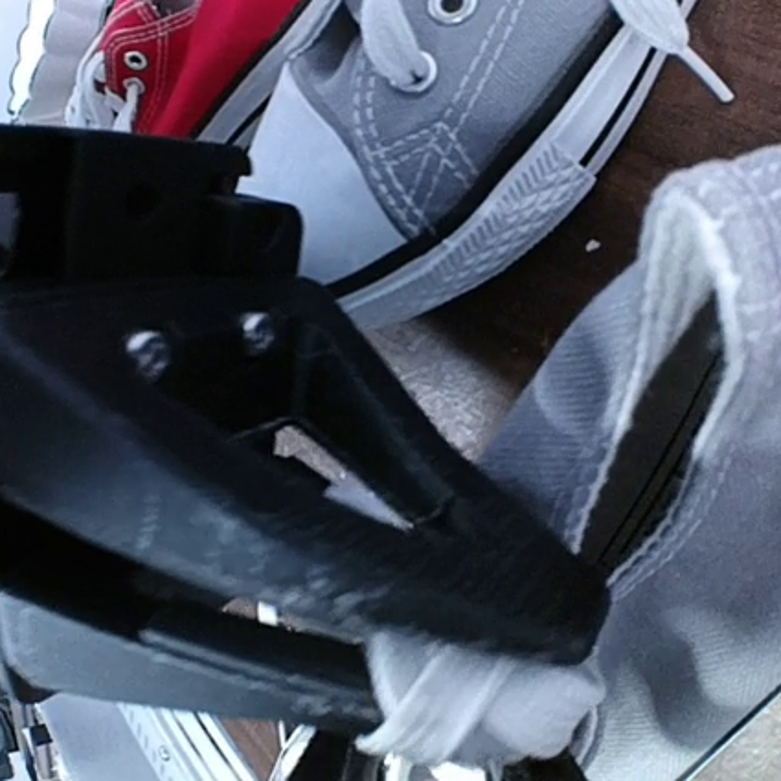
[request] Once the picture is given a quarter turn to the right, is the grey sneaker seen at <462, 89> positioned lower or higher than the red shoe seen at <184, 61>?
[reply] Lower.
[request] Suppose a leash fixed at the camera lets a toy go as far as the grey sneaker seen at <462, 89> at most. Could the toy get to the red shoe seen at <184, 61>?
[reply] No.
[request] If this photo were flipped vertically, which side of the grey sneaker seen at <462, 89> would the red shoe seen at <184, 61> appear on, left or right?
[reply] Left.
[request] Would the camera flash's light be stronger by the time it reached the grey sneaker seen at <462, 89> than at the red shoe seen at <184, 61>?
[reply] Yes.
